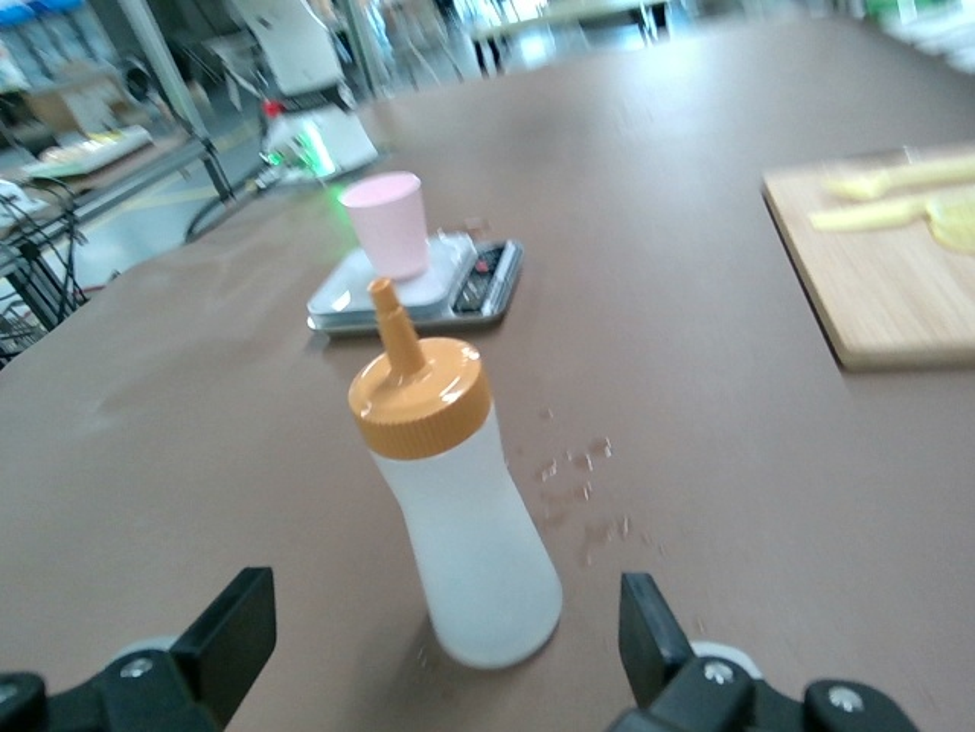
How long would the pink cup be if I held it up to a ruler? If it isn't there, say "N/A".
It's about 4.2 inches long.
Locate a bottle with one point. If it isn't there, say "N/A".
<456, 517>
